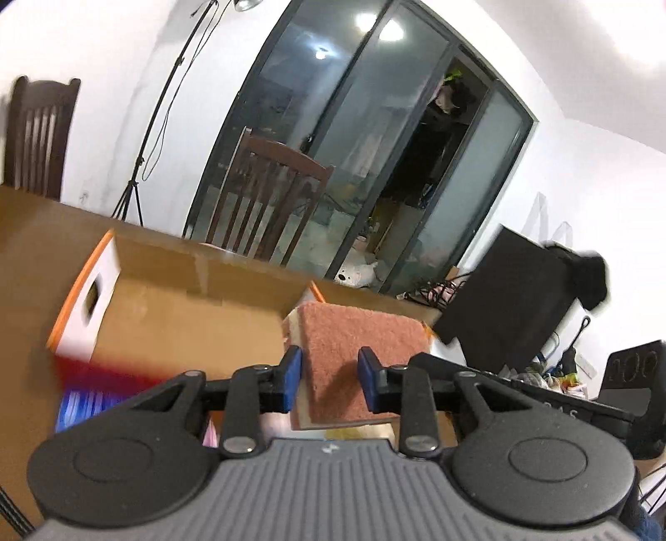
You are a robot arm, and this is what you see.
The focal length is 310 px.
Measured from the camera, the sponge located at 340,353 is 14.9 centimetres away.
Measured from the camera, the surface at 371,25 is 157.7 centimetres away.
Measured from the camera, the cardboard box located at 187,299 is 42.2 centimetres away.
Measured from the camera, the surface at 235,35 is 129.8 centimetres away.
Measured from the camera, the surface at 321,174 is 120.0 centimetres away.
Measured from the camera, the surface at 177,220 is 177.8 centimetres away.
